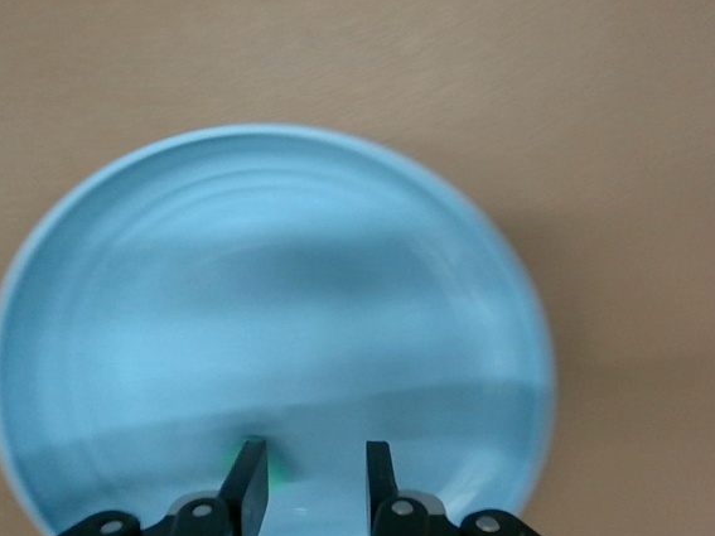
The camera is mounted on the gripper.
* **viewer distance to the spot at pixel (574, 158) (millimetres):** 181
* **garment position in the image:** not in frame
